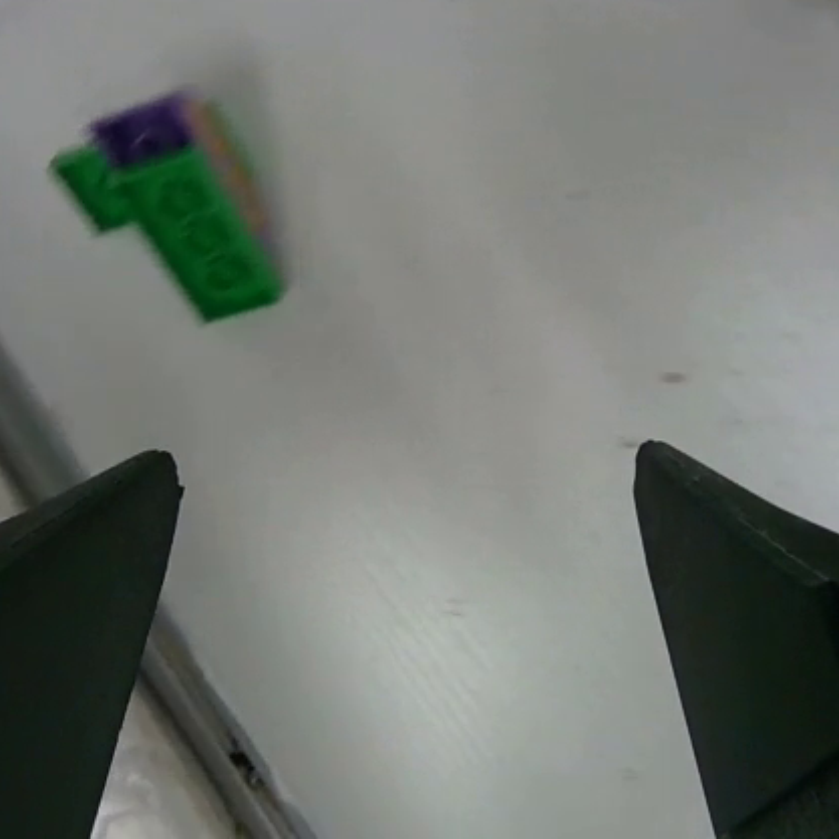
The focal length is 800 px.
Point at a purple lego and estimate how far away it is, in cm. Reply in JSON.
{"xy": [143, 133], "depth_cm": 25.2}
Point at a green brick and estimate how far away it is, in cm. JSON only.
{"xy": [198, 230], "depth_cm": 26.8}
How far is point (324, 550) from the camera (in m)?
0.30
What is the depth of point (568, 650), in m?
0.28
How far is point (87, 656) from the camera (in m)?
0.11
